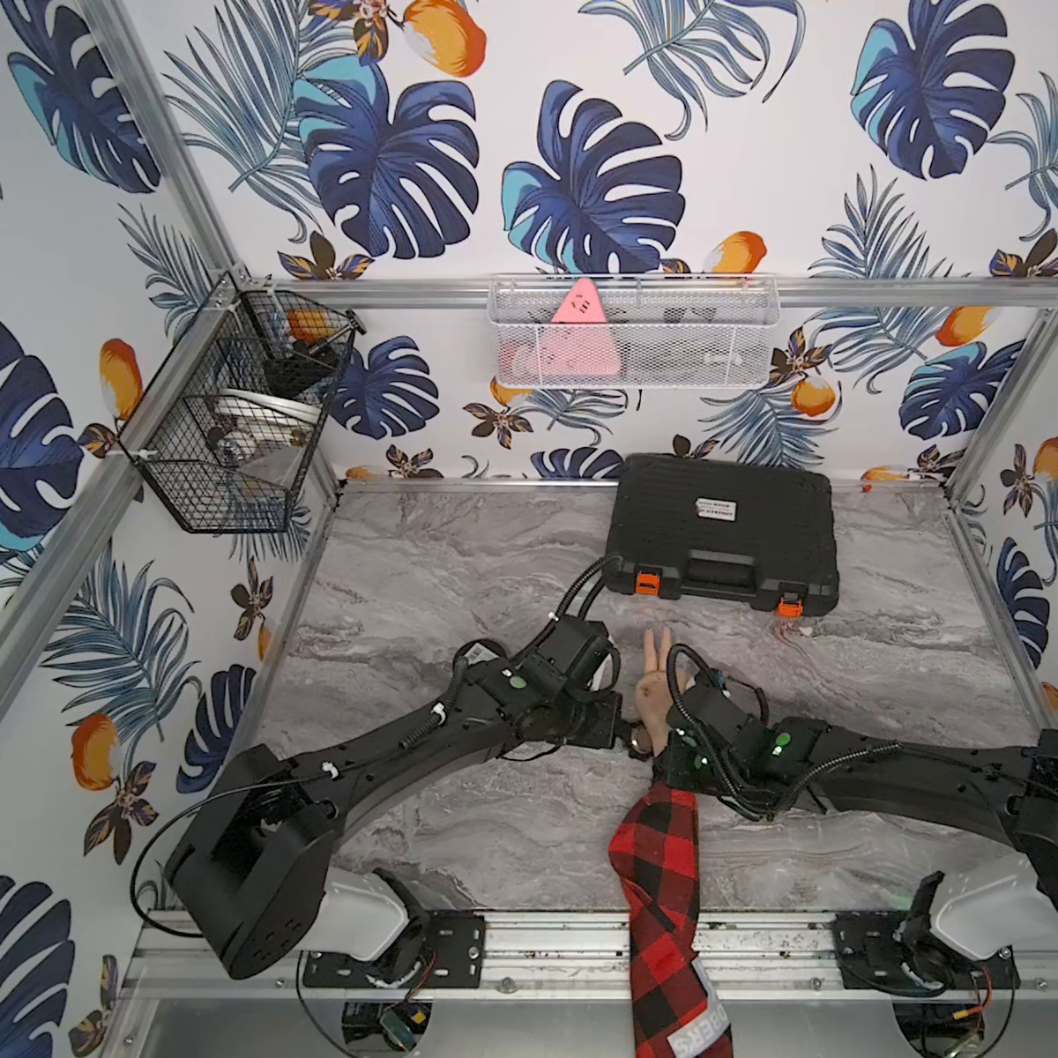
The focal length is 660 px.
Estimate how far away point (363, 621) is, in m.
1.057
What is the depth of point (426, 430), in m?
1.191
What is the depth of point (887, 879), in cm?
81.3
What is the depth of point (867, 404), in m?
1.140
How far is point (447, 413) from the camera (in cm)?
116.6
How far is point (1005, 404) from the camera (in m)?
1.081
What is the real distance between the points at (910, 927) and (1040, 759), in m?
0.306
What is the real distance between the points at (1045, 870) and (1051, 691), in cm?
69.1
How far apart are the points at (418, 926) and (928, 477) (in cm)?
115.6
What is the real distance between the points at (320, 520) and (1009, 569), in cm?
124.4
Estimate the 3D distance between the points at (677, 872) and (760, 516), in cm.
57.0
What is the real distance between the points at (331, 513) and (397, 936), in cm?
82.8
